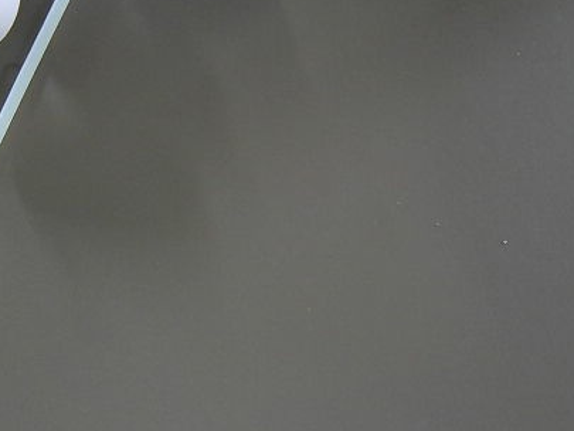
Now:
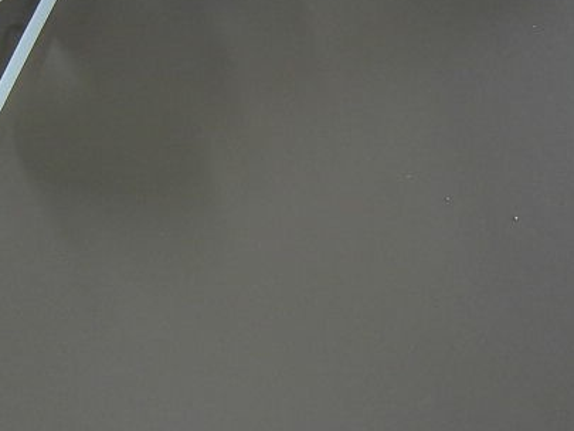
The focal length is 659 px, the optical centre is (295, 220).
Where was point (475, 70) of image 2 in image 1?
[461, 98]
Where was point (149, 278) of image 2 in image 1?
[146, 308]
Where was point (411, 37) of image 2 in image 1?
[397, 67]
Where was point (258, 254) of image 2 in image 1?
[252, 282]
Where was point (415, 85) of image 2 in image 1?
[403, 114]
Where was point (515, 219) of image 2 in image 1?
[503, 243]
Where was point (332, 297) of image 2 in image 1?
[325, 323]
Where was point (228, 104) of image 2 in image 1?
[220, 136]
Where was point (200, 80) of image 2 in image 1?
[192, 113]
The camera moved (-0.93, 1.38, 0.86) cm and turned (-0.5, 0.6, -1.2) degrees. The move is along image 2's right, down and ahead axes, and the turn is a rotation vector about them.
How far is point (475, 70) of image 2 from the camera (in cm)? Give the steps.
Same point in image 1: (461, 98)
Lens distortion: small
With the camera's turn undone = (461, 98) rotated by (0.5, -0.6, 1.2) degrees = (457, 96)
Disparity in y = 96 - 70 = 26 px
Pixels from centre = 96 - 220 = -124 px
Depth = (focal length * move down - pixels from centre * move ahead) / disparity = (659 * 1.38 - (-124) * 0.86) / 26 = (909.42 - (-106.64)) / 26 = 1016.06 / 26 = 39.1 cm
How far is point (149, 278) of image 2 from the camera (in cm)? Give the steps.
Same point in image 1: (146, 308)
Lens distortion: small
With the camera's turn undone = (146, 308) rotated by (0.5, -0.6, 1.2) degrees = (137, 299)
Disparity in y = 299 - 278 = 21 px
Pixels from centre = 299 - 220 = 79 px
Depth = (focal length * move down - pixels from centre * move ahead) / disparity = (659 * 1.38 - 79 * 0.86) / 21 = (909.42 - 67.94) / 21 = 841.48 / 21 = 40.1 cm
